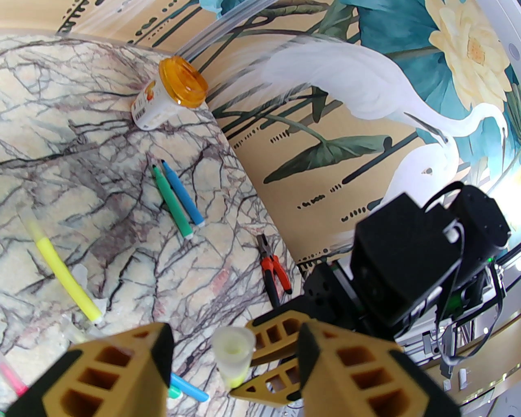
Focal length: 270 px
Measured horizontally, which is nearer the left border of the photo: the green pen at pixel 163,185 or the yellow pen at pixel 27,218?
The yellow pen
Moving sideways at a steady speed, the green pen at pixel 163,185 would exit the picture slowest by heading which way, right or left?
Right
If the image is turned a quarter turn clockwise, does the yellow pen at pixel 27,218 end up higher or lower than the blue pen at pixel 180,190?
Higher
If this image were projected onto a see-through screen, is the blue pen at pixel 180,190 on the right or left for viewers behind the screen?
Right
A robot ignoring depth compares the image sizes of the blue pen at pixel 180,190 and the yellow pen at pixel 27,218. Would it overestimate or underestimate the true size of the yellow pen at pixel 27,218 relative to the blue pen at pixel 180,190?
Overestimate
